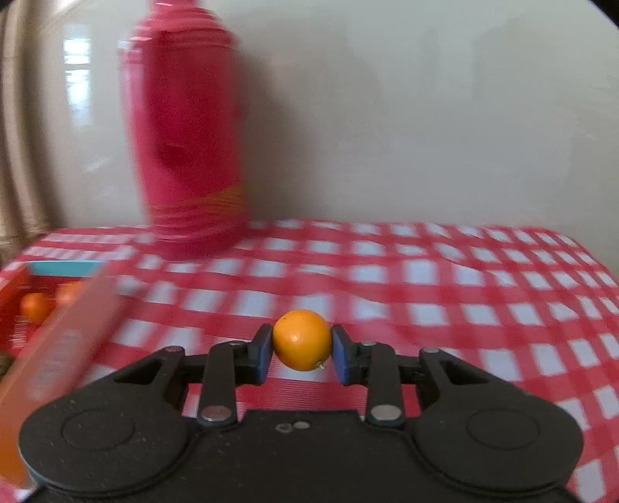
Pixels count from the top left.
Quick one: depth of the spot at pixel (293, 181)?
~431 mm
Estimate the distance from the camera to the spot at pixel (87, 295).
~205 mm
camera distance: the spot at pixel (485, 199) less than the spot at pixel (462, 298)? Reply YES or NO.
NO
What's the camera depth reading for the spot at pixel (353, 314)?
~244 mm
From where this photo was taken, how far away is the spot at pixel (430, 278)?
~278 mm
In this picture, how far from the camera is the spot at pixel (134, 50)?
~221 mm
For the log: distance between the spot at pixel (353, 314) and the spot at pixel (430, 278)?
~100 mm
